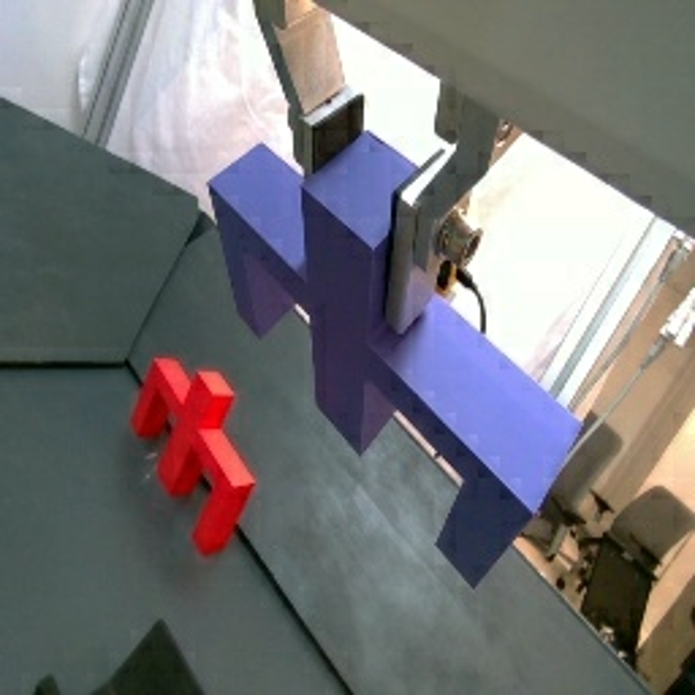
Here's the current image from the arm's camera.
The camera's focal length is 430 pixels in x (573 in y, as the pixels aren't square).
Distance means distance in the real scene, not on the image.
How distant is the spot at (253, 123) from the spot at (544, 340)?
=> 499mm.
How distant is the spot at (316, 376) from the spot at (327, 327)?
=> 33mm.
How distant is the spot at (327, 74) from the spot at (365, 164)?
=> 23mm.
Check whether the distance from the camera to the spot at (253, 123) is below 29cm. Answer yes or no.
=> No.
